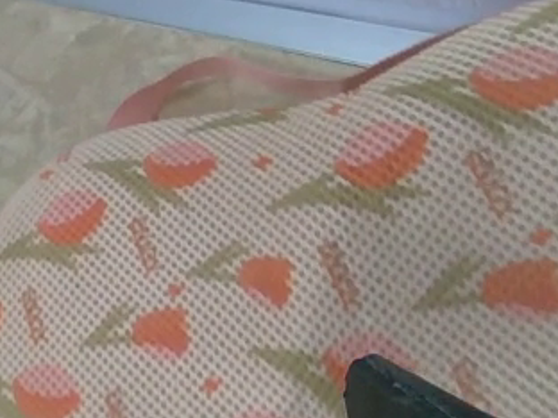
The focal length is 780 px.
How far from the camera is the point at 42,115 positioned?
38.2 centimetres

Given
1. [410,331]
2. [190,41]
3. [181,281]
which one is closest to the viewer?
[410,331]

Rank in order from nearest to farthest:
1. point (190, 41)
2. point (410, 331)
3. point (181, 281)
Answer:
point (410, 331) → point (181, 281) → point (190, 41)

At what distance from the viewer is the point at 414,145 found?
258 millimetres

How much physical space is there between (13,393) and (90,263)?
0.058m

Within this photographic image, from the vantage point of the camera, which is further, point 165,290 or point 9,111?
point 9,111

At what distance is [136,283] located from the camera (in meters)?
0.278

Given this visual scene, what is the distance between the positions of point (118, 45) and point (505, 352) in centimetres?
23.7

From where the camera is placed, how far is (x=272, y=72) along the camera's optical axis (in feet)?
1.143

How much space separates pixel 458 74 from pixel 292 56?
0.347 ft

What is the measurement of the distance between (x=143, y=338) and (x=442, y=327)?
100mm

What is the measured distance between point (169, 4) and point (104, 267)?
0.159 meters

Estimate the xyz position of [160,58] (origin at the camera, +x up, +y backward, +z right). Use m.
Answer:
(0.072, -0.373, -0.057)

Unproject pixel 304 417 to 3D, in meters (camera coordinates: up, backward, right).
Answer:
(-0.067, -0.250, 0.008)

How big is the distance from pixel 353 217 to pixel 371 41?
0.377 feet

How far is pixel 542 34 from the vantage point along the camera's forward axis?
26.0 centimetres

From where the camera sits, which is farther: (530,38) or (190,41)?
(190,41)

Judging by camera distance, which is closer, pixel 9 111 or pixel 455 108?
pixel 455 108

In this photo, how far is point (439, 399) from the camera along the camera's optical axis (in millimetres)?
121

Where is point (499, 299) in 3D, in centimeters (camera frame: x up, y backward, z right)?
(-2.8, -24.8, 6.5)

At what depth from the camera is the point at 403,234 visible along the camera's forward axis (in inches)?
10.00

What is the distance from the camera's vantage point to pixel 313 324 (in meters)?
0.255

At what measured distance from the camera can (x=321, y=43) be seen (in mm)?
352
